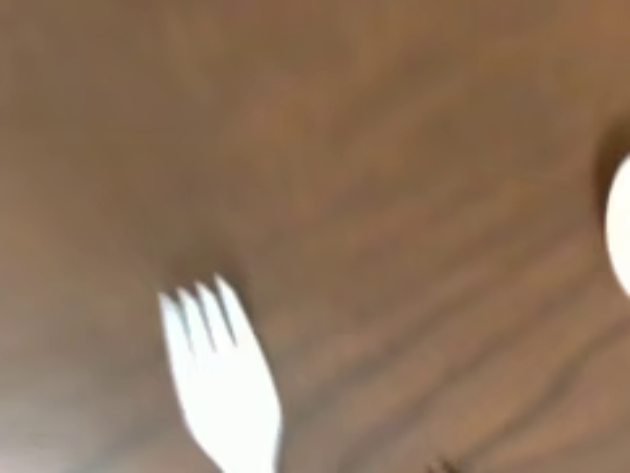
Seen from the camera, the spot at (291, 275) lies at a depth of 0.246 m.
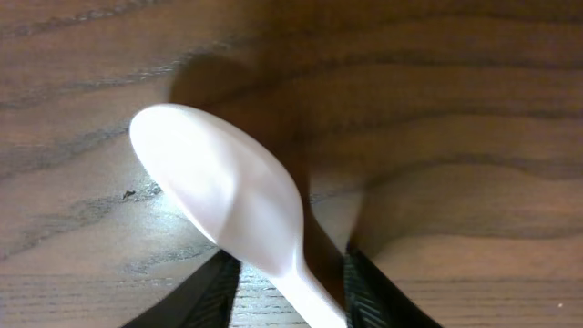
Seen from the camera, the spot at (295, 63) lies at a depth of 0.069 m.
